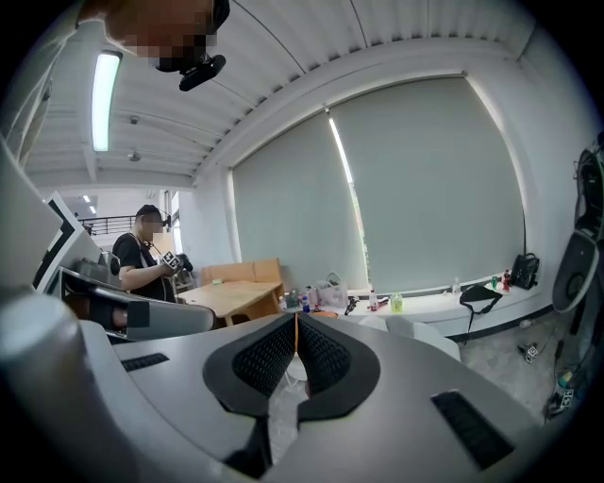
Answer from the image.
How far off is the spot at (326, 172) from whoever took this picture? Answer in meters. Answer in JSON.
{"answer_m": 1.35}
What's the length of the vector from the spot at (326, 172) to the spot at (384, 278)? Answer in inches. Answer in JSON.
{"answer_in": 46}
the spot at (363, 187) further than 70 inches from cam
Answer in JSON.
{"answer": false}
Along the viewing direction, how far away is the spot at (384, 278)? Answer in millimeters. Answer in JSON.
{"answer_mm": 1143}
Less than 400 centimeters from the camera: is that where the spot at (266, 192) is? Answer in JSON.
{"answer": true}
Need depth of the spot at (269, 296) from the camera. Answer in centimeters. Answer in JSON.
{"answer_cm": 145}
